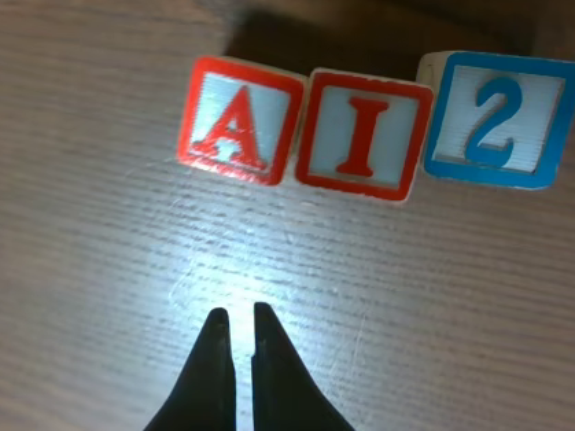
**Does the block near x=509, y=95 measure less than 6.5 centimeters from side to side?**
Yes

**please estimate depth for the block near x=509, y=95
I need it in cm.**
10.1 centimeters from the camera.

